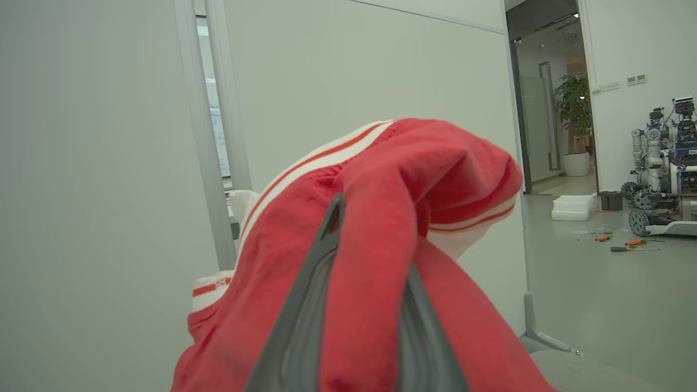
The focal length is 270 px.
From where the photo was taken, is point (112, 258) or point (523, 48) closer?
point (112, 258)

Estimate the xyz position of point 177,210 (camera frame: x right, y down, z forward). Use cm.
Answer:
(-31.0, 4.1, 48.1)

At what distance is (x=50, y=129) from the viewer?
39.6 centimetres

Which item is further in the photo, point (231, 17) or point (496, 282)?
point (496, 282)

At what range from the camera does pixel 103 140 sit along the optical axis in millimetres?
431

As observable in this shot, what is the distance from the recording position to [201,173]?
49.9 cm

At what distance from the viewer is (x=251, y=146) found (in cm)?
54.0

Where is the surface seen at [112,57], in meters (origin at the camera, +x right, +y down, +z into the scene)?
(-0.399, -0.222, 0.434)

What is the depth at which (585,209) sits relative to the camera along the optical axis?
2.804 metres

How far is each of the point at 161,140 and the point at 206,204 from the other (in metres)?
0.137

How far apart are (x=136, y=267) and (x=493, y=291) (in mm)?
1007

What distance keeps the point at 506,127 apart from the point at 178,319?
1055 mm

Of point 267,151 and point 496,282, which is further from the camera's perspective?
point 496,282

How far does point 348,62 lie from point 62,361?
79.2 centimetres

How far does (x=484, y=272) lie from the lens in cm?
88.6

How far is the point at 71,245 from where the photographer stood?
0.409 m

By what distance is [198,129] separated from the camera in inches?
19.48

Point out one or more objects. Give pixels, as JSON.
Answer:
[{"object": "garment", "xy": [381, 229]}]
